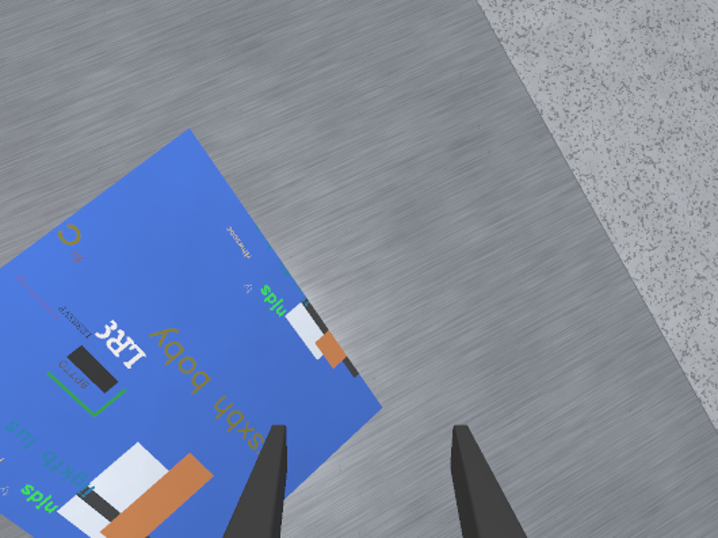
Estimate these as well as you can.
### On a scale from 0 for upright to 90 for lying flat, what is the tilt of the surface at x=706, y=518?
90 degrees

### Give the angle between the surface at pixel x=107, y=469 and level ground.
39 degrees

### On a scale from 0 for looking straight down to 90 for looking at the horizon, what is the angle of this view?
12 degrees

